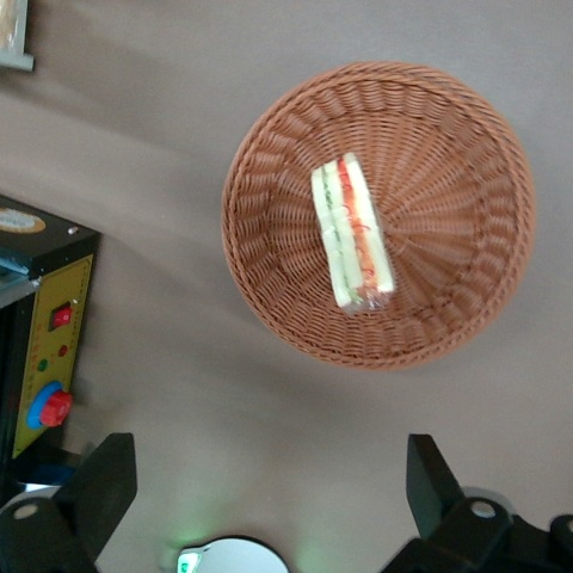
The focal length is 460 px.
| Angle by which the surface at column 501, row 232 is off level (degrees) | 58° |
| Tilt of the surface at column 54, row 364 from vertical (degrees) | 0° |
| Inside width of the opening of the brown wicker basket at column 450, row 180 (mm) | 274mm |
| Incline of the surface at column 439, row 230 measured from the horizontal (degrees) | 9° |
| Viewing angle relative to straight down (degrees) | 21° |
